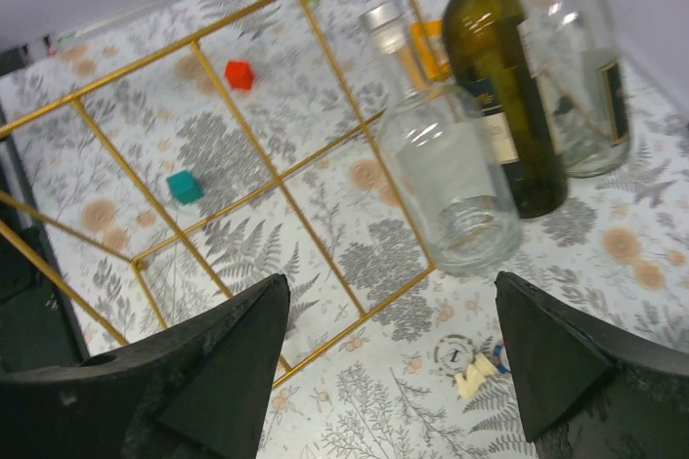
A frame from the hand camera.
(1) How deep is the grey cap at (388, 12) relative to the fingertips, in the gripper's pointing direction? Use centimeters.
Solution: 23.0 cm
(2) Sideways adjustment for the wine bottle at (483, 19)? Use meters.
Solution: right: 0.072 m
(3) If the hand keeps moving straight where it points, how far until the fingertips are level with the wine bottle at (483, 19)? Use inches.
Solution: 10.4 in
